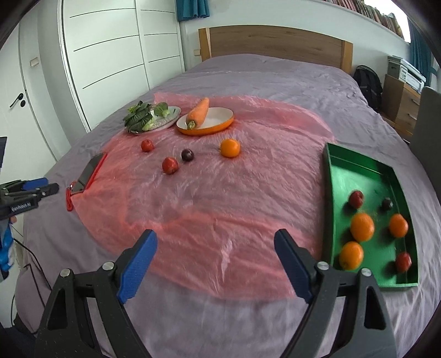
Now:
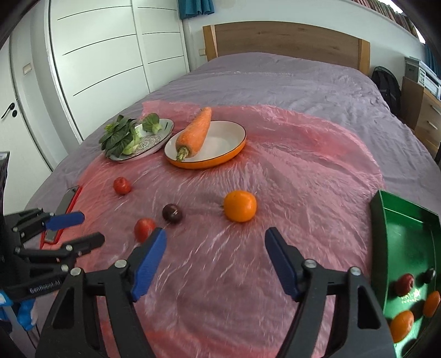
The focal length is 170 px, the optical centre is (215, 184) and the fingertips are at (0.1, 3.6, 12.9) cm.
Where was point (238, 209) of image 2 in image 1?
[229, 148]
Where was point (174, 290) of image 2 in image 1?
[190, 192]
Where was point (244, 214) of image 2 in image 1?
[232, 150]
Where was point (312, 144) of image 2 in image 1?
[280, 119]
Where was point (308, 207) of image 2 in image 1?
[272, 148]
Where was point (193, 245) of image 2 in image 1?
[202, 168]
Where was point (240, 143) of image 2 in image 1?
[230, 118]
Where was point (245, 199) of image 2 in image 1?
[233, 143]
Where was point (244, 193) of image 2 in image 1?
[233, 140]
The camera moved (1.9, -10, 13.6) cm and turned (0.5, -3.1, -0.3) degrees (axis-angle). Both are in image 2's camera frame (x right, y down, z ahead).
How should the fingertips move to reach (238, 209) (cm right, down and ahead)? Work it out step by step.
Same point in image 1: (229, 148)
Lens distortion: small
Without the rotation = (229, 148) rotated by (-0.5, 3.1, 0.3) degrees = (238, 149)
Parallax in y = 149 - 209 = -60 px
Pixels from centre = 149 - 184 = -35 px
Depth = (focal length * move down - pixels from centre * move ahead) / parallax = (170 * (-10) - (-35) * 13.6) / (-60) = (-1700 - (-476)) / (-60) = -1224 / (-60) = 20.4 cm
Right of the camera = (x - centre x) * depth / focal length = (238 - 215) * 20.4 / 170 = 2.8 cm
Down from the camera = (y - centre y) * depth / focal length = (209 - 184) * 20.4 / 170 = 3.0 cm
From the fingertips = (right, down, depth) - fingertips = (2.8, 3.0, 20.4) - (0.1, 3.6, 12.9) = (2.7, -0.6, 7.5) cm
Between the fingers? no
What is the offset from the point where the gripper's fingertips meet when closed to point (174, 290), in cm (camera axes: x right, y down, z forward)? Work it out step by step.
Same point in image 1: (190, 192)
Lens distortion: too large to triangulate
Depth by eye: about 15.3 cm
Right of the camera: about -4.4 cm
Down from the camera: about 11.4 cm
From the fingertips = (right, down, depth) - fingertips = (-4.4, 11.4, 15.3) - (0.1, 3.6, 12.9) = (-4.5, 7.8, 2.4) cm
Between the fingers? no
